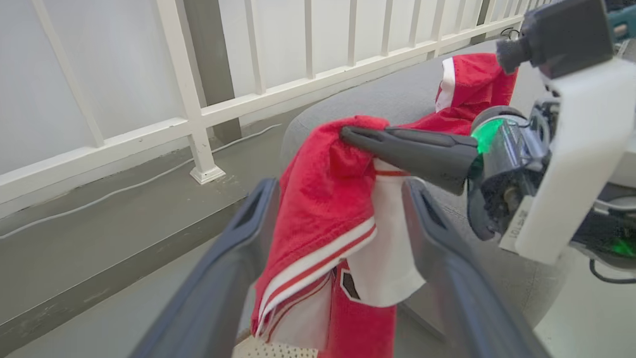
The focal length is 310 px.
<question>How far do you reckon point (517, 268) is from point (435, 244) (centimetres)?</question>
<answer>Approximately 40 cm</answer>
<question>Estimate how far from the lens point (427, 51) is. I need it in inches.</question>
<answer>Approximately 54 in</answer>
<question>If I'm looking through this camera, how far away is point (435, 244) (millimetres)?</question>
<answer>Approximately 77 mm</answer>
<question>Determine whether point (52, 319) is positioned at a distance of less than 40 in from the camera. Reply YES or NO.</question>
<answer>YES</answer>
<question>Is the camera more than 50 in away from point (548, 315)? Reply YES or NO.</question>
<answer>NO</answer>
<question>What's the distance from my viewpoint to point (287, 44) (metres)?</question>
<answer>Approximately 1.12 m</answer>
